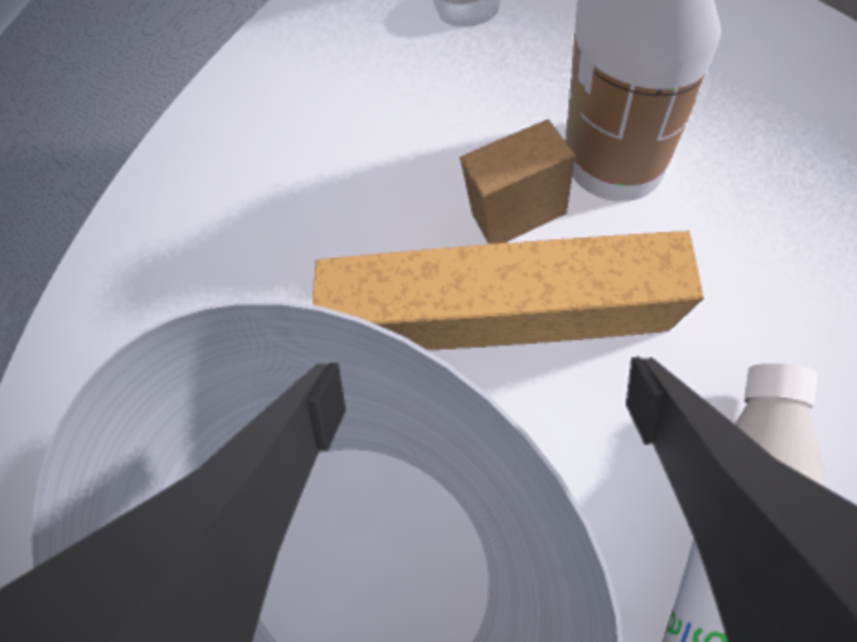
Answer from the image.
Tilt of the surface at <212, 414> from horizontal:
68 deg
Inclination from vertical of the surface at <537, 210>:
0 deg
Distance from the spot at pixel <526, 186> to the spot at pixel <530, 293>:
4.6 cm
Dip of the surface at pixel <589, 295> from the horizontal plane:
0 deg
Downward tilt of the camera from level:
71 deg
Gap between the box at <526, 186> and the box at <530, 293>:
1.8 cm
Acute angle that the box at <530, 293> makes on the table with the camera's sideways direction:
1 deg
